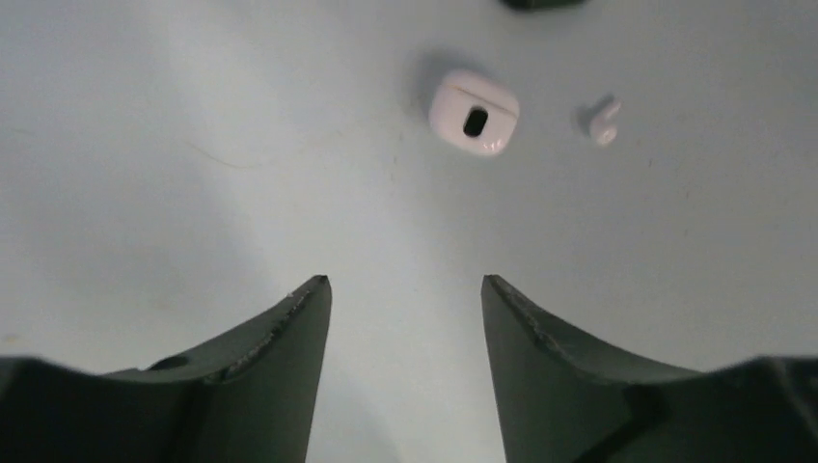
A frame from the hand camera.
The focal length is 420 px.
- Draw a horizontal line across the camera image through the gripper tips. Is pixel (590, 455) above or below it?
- Below
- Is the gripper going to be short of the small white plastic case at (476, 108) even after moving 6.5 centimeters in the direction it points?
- Yes
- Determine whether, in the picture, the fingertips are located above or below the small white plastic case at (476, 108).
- Below
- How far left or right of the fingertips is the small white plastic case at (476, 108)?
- Right by 4.1 centimeters
